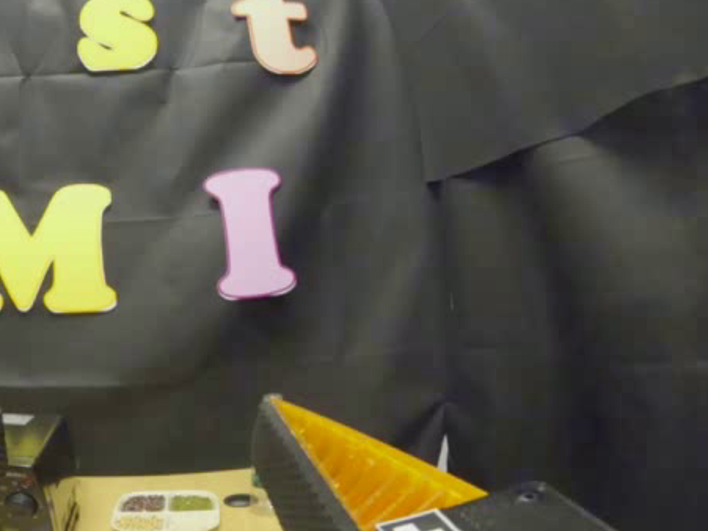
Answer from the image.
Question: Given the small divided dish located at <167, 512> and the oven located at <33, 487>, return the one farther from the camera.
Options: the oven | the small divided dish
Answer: the small divided dish

